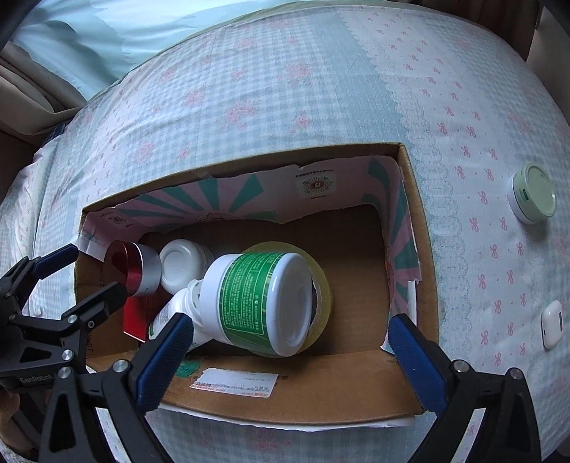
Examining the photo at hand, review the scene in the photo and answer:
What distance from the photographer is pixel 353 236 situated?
209 millimetres

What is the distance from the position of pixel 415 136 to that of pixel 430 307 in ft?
0.671

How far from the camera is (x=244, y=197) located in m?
0.183

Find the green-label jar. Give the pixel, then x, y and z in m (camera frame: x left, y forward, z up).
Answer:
(262,298), at (0.012, 0.121, -0.036)

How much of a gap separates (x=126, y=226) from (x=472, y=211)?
398 mm

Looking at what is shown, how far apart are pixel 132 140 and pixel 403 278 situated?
453mm

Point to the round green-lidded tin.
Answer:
(533, 197)

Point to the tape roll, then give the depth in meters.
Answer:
[323, 290], 0.169 meters

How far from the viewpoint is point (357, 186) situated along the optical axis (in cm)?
17.6

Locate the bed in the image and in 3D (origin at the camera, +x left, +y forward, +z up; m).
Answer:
(288, 86), at (-0.005, 0.274, 0.200)

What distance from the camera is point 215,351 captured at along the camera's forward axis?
20.4 cm

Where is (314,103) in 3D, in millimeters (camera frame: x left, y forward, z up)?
(-36, 257, 160)

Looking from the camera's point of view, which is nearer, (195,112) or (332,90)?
(332,90)

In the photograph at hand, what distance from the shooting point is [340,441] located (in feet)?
0.531

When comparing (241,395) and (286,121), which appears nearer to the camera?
(241,395)

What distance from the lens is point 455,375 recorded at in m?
0.053

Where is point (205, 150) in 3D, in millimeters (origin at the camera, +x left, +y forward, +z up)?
(103, 279, 107)

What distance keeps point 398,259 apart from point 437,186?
11.8 centimetres

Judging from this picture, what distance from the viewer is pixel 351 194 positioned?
18.8 cm

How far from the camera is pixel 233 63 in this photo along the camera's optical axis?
0.318 metres

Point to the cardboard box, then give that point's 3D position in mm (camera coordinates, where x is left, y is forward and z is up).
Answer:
(414, 203), at (-73, 117, 17)

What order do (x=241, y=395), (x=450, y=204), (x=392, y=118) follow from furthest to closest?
(x=392, y=118) > (x=450, y=204) > (x=241, y=395)

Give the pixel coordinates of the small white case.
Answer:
(552, 324)
